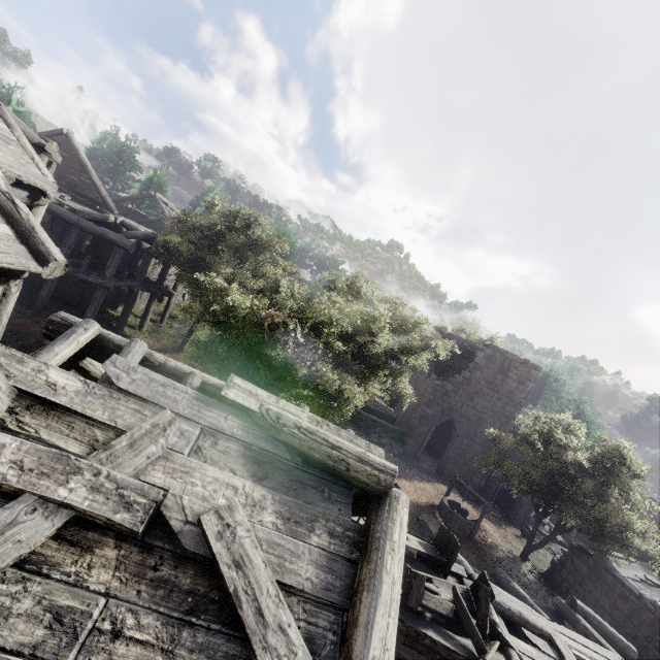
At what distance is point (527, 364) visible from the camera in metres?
22.4

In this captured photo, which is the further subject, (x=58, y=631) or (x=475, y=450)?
(x=475, y=450)

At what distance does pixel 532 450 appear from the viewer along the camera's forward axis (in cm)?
1622

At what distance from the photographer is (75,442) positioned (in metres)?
3.09

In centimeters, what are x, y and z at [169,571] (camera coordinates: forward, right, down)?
(275, -133, 201)

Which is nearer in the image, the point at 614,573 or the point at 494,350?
the point at 614,573

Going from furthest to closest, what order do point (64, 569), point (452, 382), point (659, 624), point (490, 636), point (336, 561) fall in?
point (452, 382)
point (659, 624)
point (490, 636)
point (336, 561)
point (64, 569)

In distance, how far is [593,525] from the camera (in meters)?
14.2

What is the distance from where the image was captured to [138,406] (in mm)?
3590

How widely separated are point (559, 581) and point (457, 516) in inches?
215

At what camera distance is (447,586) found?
7.55m

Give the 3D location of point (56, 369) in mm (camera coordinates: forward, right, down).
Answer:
(3471, -2880, 418)

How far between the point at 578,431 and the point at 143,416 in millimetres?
18627

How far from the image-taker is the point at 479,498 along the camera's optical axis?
629 inches

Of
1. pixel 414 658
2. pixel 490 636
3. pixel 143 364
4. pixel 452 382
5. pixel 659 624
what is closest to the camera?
pixel 143 364

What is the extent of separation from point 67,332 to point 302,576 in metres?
3.74

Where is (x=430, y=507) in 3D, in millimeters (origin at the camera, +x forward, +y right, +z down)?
(16703, 5089, 9004)

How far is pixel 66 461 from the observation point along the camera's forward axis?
9.45 feet

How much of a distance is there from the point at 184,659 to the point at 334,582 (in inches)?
54.6

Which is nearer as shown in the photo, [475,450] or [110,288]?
[110,288]

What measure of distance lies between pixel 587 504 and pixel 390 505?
51.6 ft

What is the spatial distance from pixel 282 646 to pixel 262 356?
31.7 feet

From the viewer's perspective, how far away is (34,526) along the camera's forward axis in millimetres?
2510
